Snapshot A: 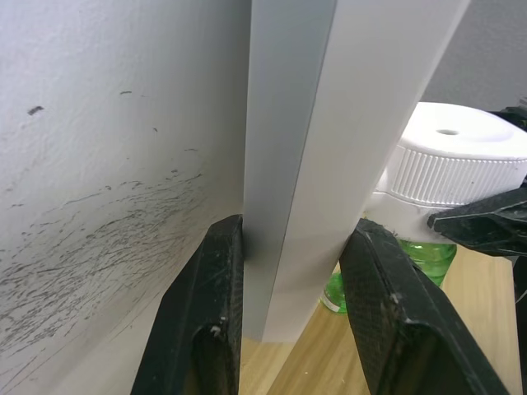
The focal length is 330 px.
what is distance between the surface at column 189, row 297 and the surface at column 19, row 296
59 mm
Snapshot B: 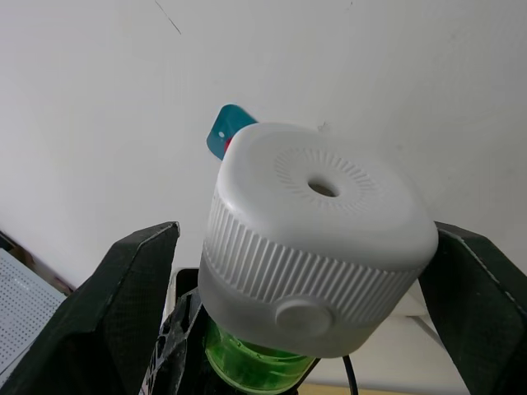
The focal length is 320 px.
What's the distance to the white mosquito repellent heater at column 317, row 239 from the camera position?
63 mm
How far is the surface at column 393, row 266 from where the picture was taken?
66 mm
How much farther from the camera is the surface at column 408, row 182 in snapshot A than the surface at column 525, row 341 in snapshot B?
50 mm
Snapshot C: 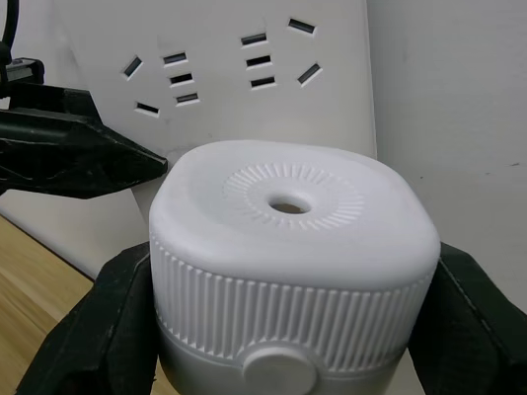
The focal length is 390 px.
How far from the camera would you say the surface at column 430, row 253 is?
70 mm
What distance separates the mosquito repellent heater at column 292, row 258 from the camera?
63 mm
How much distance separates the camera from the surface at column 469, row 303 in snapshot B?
71 mm
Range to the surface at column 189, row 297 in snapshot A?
64 mm
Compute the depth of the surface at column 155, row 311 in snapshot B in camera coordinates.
78 mm
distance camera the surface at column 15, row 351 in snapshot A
99 mm
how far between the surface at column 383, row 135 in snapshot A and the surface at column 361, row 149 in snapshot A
5 mm
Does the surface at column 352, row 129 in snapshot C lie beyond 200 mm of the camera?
No
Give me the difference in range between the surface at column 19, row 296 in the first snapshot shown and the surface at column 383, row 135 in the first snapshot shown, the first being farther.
27 mm
